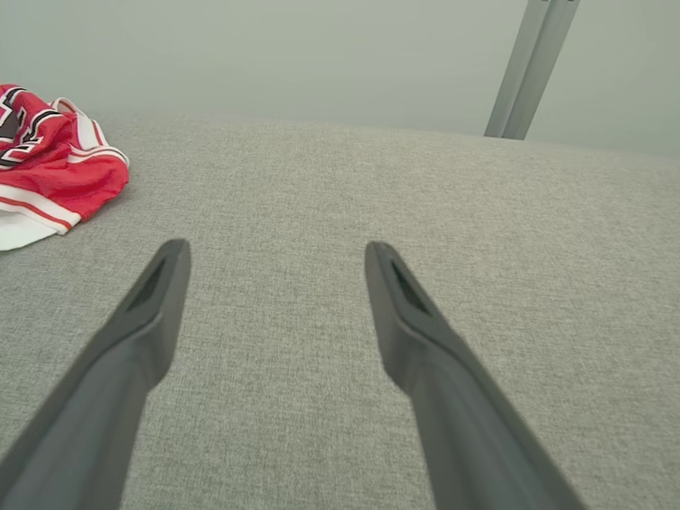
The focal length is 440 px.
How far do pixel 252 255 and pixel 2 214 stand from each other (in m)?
0.162

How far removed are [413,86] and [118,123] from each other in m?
0.493

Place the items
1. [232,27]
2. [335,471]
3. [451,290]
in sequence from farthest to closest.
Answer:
[232,27] → [451,290] → [335,471]

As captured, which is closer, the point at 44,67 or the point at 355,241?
the point at 355,241

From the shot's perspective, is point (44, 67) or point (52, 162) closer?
point (52, 162)

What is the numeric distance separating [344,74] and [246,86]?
0.536 ft

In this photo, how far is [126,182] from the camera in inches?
10.90

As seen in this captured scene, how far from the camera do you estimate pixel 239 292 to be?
0.236m

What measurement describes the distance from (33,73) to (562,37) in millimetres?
869

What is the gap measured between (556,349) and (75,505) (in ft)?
0.772

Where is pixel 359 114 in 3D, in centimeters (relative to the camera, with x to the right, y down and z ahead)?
(3.2, -23.9, 75.3)

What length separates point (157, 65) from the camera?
68.3 cm

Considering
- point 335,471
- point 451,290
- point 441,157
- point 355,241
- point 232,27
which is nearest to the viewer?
point 335,471

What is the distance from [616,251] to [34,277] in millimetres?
359

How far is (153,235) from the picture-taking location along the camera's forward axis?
0.859 ft

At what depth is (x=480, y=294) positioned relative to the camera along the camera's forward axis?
263 mm

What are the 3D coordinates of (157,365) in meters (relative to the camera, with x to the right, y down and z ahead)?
(-0.034, 0.021, 0.080)

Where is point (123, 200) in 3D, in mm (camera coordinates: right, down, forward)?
(-151, -38, 288)

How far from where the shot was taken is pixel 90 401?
6.2 centimetres

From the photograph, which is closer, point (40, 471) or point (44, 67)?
point (40, 471)

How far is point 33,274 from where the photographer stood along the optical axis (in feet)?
0.731

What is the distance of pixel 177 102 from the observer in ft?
2.364

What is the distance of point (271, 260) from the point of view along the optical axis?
258 millimetres
